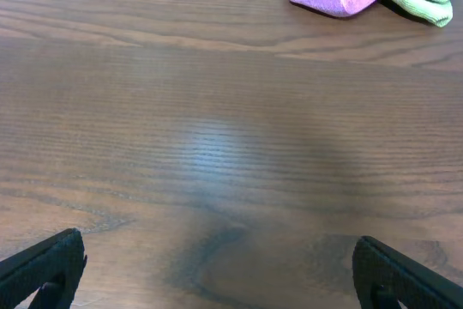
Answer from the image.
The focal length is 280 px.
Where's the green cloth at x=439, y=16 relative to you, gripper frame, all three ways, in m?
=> Right by 0.248m, then up by 0.082m, then forward by 0.275m
